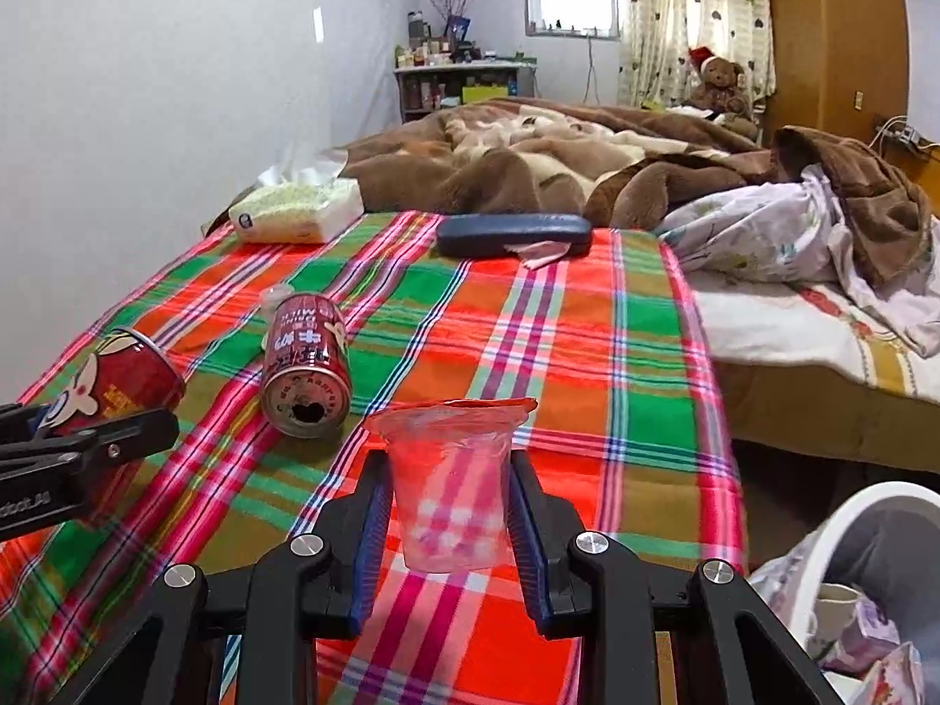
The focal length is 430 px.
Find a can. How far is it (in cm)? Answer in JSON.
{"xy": [307, 381], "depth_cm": 20.8}
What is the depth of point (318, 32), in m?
1.391
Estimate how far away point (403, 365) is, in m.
0.274
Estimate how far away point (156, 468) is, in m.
0.214
